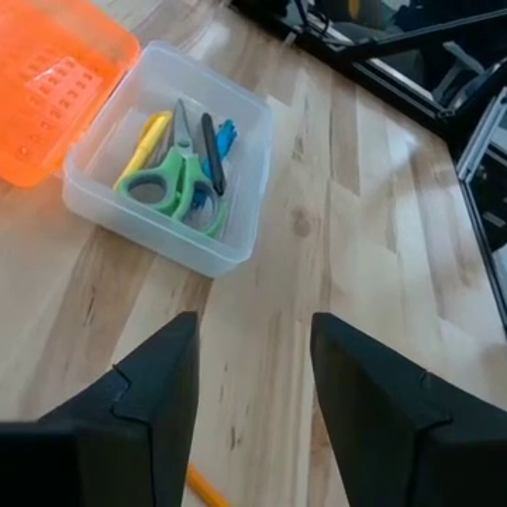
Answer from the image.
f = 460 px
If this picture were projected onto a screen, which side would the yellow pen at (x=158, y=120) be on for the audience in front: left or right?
Left.
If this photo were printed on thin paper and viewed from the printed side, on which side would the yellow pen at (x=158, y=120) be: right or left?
Left.
